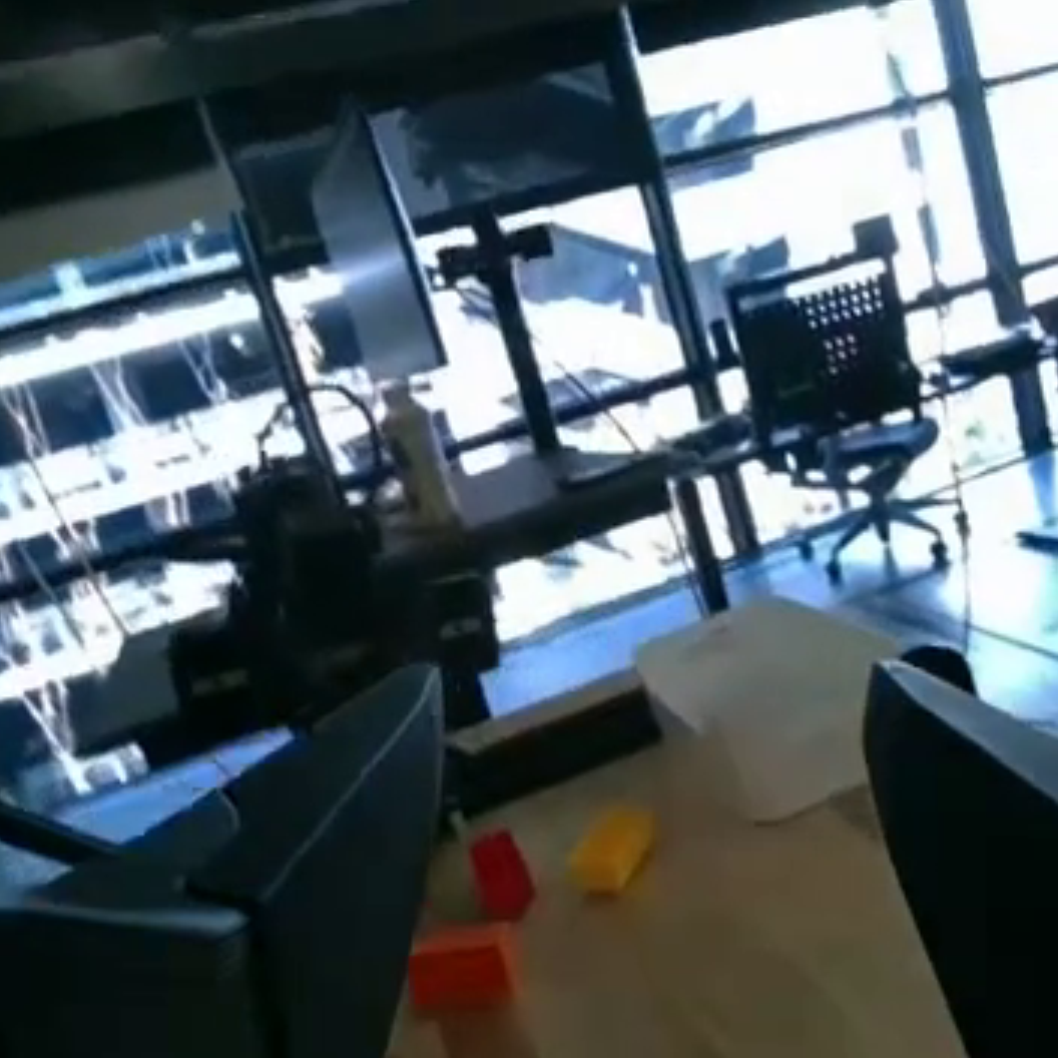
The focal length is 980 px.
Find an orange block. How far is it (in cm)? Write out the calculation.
Location: (464, 966)
Edge pixels: (459, 926), (466, 1007)
Size in the image = sqrt((466 - 459)^2 + (1007 - 926)^2) = 81 px
Actual size: about 4.4 cm
Depth = focal length * actual size / size in the image = 980 * 4.4 / 81 = 53.2 cm
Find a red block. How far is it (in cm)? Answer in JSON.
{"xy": [503, 879], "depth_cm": 62.3}
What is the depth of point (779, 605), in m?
0.833
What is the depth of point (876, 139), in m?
3.891
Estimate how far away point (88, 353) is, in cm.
338.2
